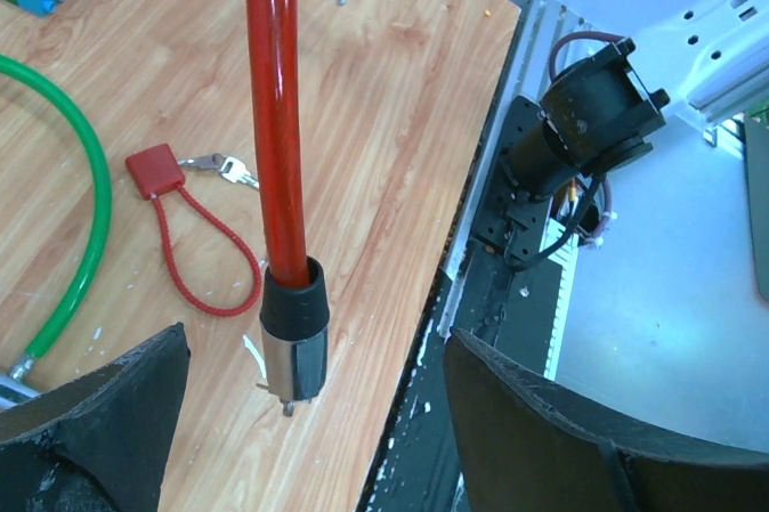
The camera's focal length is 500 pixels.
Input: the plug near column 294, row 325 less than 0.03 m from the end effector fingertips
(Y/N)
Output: Y
